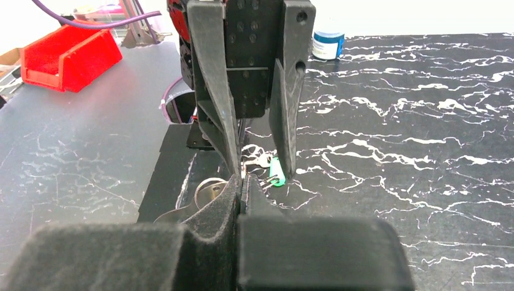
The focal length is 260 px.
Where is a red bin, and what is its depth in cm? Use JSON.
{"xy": [68, 57], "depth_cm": 50.6}
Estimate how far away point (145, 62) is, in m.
0.614
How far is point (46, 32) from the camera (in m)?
0.790
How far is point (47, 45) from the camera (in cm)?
56.4
